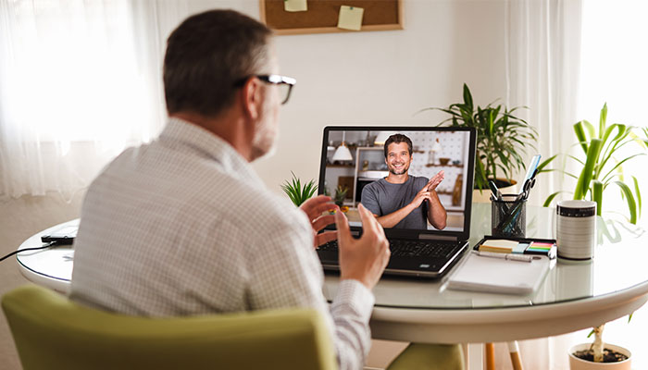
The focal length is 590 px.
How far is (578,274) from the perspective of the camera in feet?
3.95

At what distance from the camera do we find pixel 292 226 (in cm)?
78

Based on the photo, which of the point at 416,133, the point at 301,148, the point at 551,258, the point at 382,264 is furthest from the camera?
the point at 301,148

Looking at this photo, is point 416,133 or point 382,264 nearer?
point 382,264

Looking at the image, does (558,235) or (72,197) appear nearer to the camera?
(558,235)

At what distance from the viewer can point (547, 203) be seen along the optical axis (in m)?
2.33

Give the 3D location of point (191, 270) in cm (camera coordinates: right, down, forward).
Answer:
(-17, 11, 77)

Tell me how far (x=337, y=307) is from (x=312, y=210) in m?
0.50

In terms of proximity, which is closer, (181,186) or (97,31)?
(181,186)

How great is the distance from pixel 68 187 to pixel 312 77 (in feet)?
4.74

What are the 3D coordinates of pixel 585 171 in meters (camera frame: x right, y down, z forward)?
(0.97, -0.05, 2.19)

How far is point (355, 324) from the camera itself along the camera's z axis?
3.05ft

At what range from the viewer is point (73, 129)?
3.18m

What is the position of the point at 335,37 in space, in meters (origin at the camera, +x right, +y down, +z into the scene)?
(0.06, -0.72, 2.88)

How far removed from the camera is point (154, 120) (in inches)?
122

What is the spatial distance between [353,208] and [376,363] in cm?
115

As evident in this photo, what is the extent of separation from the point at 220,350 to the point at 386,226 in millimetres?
894

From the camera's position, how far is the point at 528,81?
2.54 m

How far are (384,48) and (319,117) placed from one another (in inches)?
18.2

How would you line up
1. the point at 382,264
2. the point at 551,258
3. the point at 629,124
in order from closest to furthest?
1. the point at 382,264
2. the point at 551,258
3. the point at 629,124

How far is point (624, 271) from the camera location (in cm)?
122

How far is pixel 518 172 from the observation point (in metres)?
2.59

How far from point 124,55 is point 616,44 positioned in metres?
2.33
